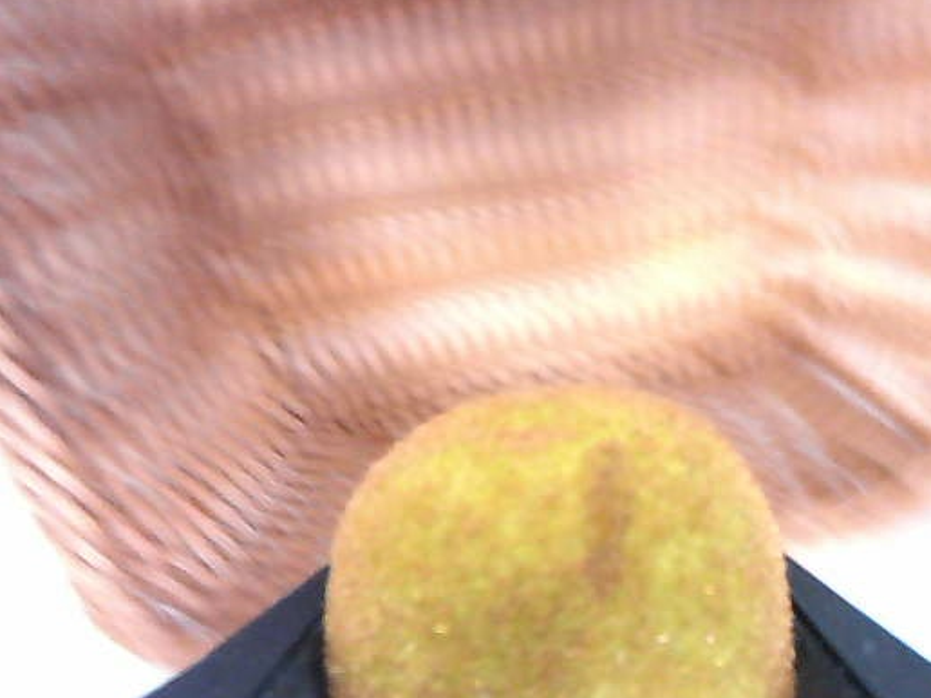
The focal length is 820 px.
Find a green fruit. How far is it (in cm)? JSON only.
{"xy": [557, 595], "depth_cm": 7.9}
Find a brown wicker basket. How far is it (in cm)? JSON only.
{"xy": [317, 188], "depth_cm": 19.4}
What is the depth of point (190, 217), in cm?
19.1
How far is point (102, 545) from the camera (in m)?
0.170
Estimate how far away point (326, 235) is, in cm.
19.8
